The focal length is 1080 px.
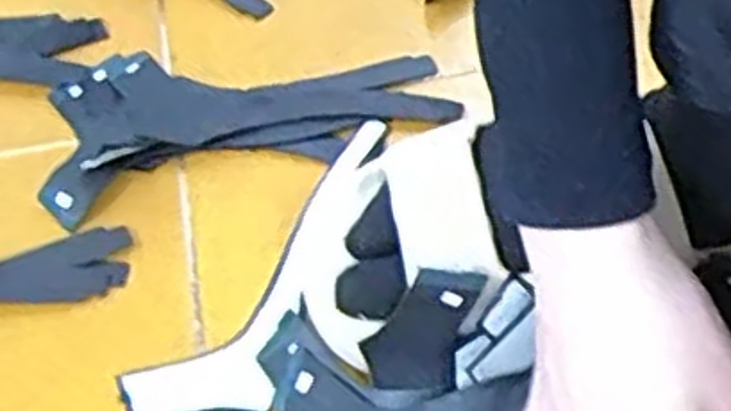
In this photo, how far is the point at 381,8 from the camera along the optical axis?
2.086ft

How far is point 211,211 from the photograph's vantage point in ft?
1.81

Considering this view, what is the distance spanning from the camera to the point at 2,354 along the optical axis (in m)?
0.51

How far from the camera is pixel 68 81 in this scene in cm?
60.1

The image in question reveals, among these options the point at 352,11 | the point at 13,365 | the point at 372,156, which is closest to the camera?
the point at 13,365

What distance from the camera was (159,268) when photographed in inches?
21.18

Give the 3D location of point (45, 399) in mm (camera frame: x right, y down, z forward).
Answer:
(-143, 86, 501)

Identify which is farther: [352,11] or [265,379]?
[352,11]

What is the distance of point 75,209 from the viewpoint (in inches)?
21.60

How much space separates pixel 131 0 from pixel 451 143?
0.679 ft

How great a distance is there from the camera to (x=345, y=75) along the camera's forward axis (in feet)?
1.95

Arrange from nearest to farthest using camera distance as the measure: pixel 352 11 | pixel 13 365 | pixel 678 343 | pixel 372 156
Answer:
1. pixel 678 343
2. pixel 13 365
3. pixel 372 156
4. pixel 352 11

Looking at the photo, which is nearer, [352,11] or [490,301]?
[490,301]

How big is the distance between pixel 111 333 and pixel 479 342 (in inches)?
6.93

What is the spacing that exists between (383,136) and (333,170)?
1.39 inches

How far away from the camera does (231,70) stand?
2.023 feet

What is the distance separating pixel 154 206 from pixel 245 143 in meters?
0.06

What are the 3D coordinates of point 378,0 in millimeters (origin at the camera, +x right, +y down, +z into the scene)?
(7, -122, 638)

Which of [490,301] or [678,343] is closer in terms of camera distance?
[678,343]

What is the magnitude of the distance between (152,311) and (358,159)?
0.422ft

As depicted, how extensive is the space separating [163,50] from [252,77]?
0.174 ft

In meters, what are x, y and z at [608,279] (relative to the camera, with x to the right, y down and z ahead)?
(0.083, 0.025, 0.371)

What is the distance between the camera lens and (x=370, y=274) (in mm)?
472
